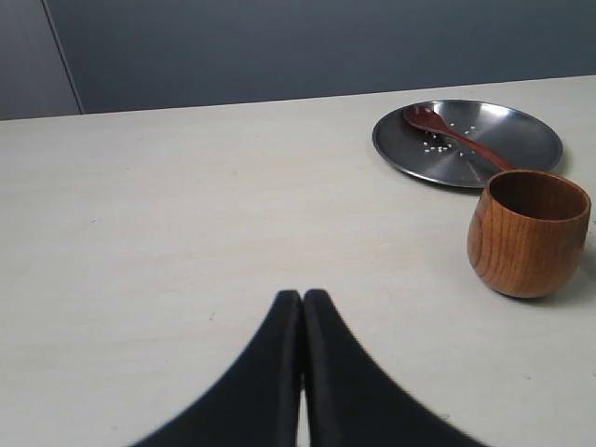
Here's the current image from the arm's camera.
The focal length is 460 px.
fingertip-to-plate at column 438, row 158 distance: 428 mm
